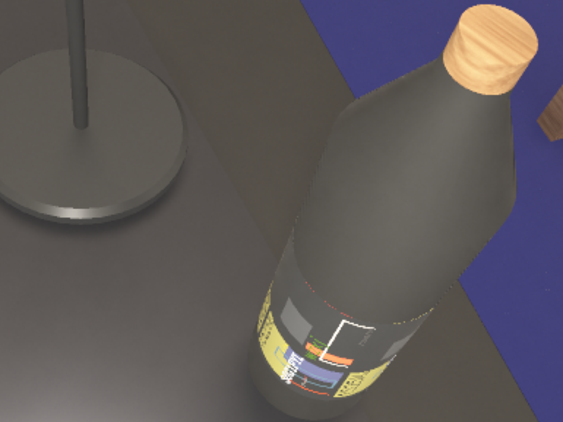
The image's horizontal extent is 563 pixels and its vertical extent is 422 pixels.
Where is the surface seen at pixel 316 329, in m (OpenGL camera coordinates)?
(0.019, -0.064, -0.418)

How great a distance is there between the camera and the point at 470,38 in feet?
0.94

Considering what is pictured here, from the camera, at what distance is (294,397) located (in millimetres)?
495

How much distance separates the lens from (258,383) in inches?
20.51

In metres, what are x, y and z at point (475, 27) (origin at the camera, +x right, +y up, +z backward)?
(0.070, 0.067, -0.290)

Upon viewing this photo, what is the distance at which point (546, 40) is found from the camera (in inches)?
76.12

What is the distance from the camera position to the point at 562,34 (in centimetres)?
195.7

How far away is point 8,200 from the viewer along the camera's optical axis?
0.56 m

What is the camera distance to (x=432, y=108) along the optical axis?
307 millimetres

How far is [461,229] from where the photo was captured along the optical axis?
329 mm

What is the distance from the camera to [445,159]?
31.2cm

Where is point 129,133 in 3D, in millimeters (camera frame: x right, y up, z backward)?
(-116, 59, -600)
